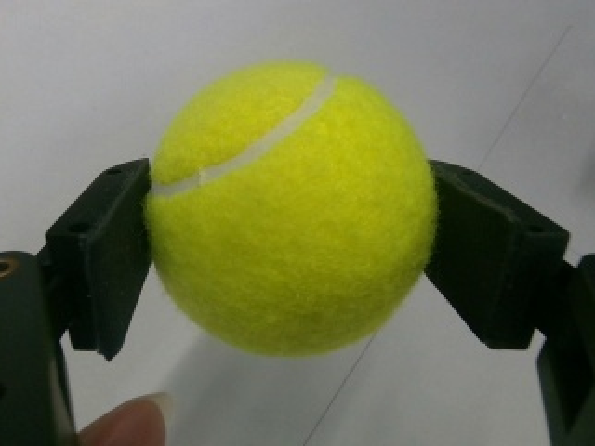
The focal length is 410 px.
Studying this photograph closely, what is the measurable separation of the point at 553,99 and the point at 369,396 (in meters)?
0.240

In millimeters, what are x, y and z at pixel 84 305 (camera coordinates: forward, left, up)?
(72, 40, -15)

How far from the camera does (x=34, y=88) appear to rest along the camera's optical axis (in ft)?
0.695

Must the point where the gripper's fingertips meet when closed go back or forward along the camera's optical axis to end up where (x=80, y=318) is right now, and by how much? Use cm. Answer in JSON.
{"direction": "back", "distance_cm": 3.5}

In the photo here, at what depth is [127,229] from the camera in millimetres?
83

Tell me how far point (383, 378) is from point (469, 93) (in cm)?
19.5

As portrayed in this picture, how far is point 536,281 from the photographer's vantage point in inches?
3.18

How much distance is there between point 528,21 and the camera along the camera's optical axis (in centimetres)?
32.5

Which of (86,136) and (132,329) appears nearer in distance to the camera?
(132,329)

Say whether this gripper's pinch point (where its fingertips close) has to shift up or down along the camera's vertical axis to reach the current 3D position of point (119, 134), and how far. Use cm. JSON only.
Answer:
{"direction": "up", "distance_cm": 4.3}

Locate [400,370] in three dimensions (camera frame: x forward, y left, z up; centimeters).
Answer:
(18.5, -4.6, -6.6)

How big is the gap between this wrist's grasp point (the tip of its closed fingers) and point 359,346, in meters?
0.105

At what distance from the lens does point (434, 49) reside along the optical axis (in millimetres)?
290

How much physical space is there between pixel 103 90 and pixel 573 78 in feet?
1.039

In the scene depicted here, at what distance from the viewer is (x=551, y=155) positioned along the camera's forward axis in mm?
265

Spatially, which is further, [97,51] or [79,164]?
[97,51]

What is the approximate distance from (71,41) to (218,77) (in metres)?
0.092

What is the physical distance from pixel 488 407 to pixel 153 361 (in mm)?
148

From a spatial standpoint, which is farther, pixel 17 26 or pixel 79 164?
pixel 17 26

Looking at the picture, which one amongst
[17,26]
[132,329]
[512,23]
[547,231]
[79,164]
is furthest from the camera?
[512,23]

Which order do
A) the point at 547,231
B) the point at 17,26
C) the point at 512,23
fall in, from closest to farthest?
the point at 547,231, the point at 17,26, the point at 512,23

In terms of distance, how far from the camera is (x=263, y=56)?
25.5 centimetres

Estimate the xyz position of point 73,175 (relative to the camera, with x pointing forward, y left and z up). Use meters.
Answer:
(0.193, 0.113, 0.024)

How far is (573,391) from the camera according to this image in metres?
0.070

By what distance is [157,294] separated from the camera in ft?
0.579

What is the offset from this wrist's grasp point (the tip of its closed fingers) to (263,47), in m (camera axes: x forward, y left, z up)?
(0.151, 0.017, 0.109)

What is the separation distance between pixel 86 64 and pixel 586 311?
25.5cm
